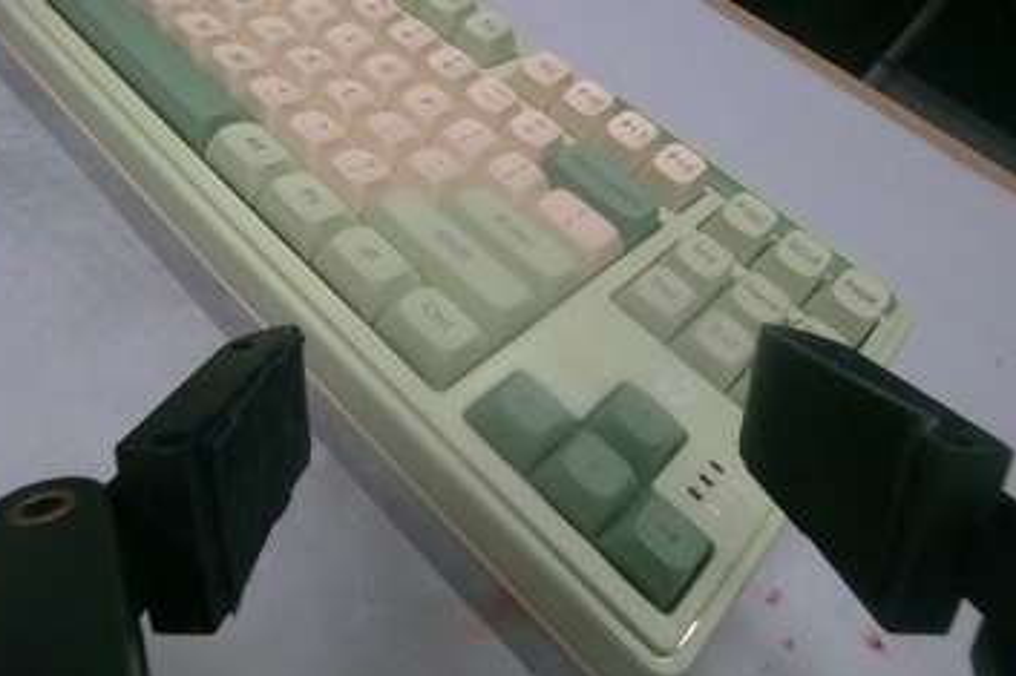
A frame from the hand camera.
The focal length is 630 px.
If my eyes are on the green space bar and I'm where the camera is, should I glance right or left to spot the Ctrl key at (424, 326)?
Answer:
right
Loading items starting from the right side of the image, is the Ctrl key at (424, 326) loaded after or before the green space bar?
Answer:
before
